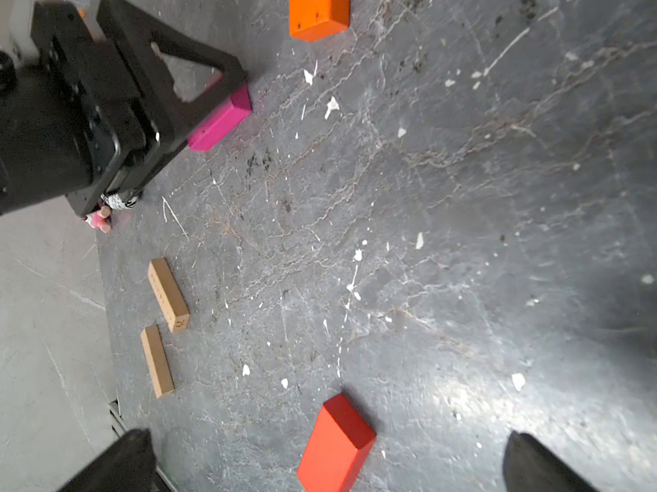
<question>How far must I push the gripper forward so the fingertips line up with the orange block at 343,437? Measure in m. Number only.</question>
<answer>0.06</answer>
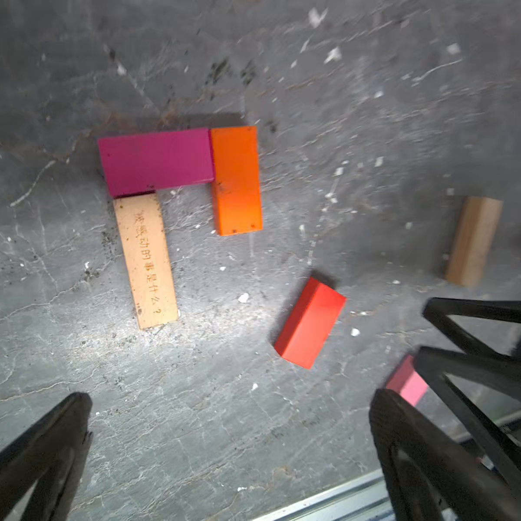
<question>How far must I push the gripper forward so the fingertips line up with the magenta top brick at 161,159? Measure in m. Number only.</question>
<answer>0.10</answer>
